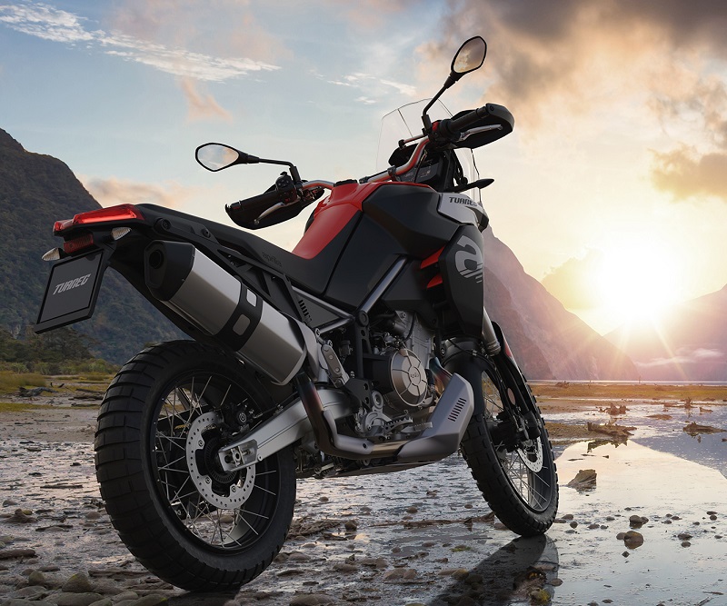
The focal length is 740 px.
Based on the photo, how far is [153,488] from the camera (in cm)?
305

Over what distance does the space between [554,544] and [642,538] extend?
51 cm

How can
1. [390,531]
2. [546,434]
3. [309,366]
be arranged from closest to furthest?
1. [309,366]
2. [390,531]
3. [546,434]

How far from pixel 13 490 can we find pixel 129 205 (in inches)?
156

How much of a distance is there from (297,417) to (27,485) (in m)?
3.92

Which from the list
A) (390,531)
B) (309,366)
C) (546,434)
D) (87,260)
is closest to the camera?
(87,260)

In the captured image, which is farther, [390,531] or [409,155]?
[409,155]

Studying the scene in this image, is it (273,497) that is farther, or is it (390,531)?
(390,531)

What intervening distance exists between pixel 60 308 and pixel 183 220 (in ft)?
2.29

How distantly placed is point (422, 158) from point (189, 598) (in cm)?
323

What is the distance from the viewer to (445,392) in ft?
14.9

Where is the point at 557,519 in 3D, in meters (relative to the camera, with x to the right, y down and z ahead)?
(1.39, 1.55, 5.25)

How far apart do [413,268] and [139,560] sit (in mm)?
2432

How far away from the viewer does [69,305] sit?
302cm

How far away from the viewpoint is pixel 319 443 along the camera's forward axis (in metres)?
3.68

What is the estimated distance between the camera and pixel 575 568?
12.5 ft

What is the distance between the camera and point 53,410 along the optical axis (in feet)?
56.3

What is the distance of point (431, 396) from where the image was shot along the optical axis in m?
4.55

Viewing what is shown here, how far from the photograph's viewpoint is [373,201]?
14.9 ft

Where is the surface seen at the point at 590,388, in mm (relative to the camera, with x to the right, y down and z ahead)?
(16909, 6371, 54844)

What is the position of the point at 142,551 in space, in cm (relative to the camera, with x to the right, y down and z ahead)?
(-91, 102, 303)

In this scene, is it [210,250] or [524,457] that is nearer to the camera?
[210,250]

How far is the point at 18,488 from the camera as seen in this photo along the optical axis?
20.3 ft
